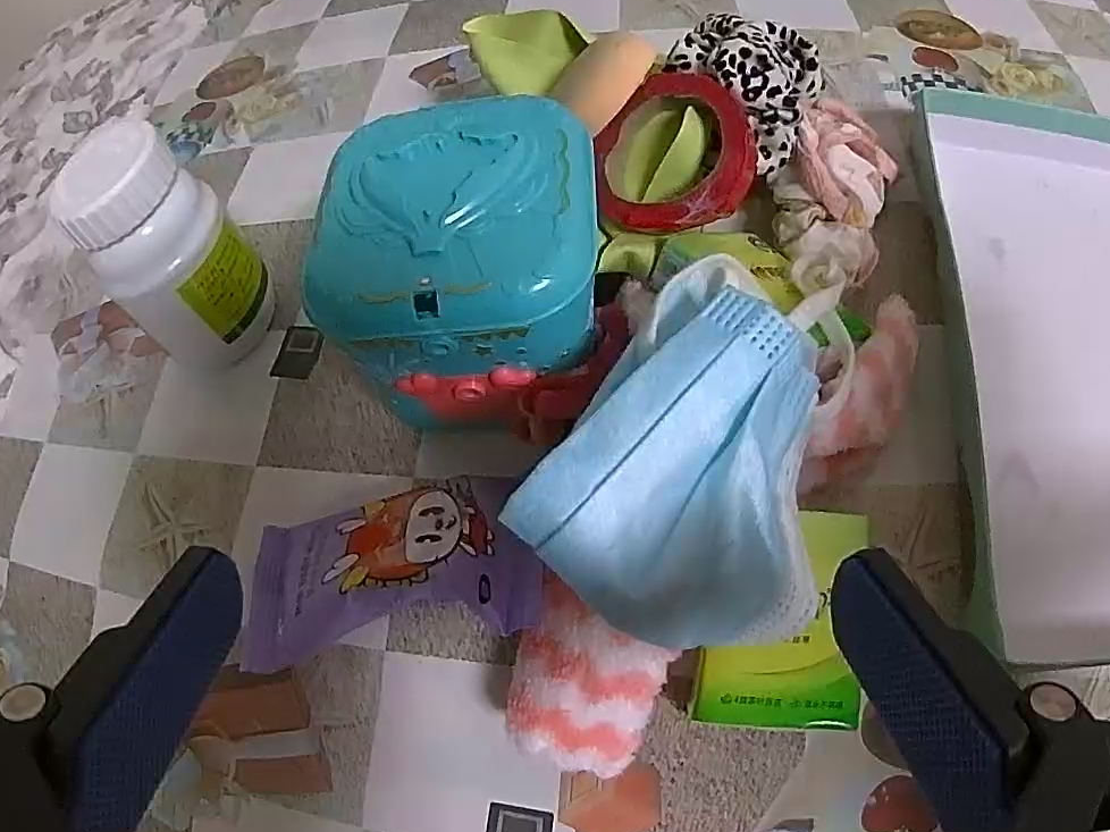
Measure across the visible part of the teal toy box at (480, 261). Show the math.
Actual size ≈ 7.8 cm
Edge pixels: (304, 272), (595, 254)
Size in the image = √((595 - 304)² + (272 - 254)²) = 292 px
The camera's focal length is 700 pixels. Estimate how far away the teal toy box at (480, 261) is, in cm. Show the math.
Depth = focal length · actual size / size in the image = 700 · 7.8 / 292 = 18.7 cm
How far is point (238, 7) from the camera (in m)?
0.463
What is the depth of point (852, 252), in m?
0.230
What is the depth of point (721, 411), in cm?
15.1
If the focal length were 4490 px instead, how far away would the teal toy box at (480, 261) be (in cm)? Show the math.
Depth = focal length · actual size / size in the image = 4490 · 7.8 / 292 = 119.9 cm
